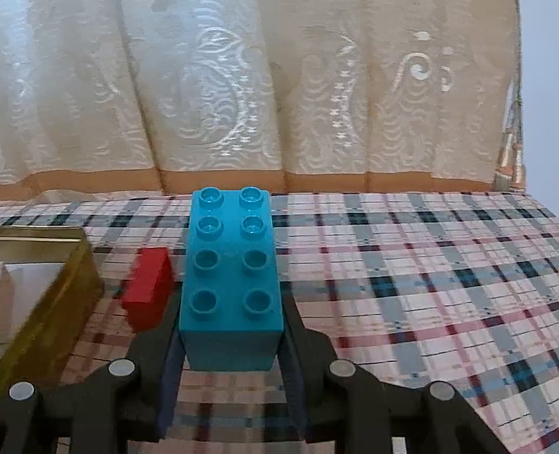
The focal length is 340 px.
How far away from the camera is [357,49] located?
30.9cm

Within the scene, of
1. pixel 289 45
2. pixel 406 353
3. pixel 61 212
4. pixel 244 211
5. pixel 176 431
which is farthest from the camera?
pixel 61 212

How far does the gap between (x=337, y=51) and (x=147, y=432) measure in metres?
0.351

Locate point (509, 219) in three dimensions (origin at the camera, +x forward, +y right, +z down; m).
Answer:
(0.353, 0.292, -0.007)

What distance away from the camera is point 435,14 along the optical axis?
0.916 ft

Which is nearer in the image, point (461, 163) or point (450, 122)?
point (450, 122)

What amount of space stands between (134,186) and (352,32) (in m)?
0.309

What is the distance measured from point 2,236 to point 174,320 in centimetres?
25.8

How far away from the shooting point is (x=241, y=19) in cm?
28.2

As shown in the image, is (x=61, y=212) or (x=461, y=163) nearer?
(x=61, y=212)

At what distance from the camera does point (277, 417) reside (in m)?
0.163

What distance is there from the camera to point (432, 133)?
36.1 cm

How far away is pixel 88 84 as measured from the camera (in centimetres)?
30.6

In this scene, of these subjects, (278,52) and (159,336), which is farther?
(278,52)

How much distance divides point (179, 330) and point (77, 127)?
1.174ft

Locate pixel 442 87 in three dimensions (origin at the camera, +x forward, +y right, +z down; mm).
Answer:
(328, 190, -153)

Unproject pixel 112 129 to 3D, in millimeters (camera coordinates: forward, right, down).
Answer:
(341, -188, -113)

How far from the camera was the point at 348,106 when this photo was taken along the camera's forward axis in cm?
34.6

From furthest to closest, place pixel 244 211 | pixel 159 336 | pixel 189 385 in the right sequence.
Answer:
pixel 189 385
pixel 244 211
pixel 159 336

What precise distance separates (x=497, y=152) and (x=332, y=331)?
1.152 feet

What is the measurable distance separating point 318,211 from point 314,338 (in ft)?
0.894

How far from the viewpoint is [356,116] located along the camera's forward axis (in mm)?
351

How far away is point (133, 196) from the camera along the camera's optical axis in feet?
1.263
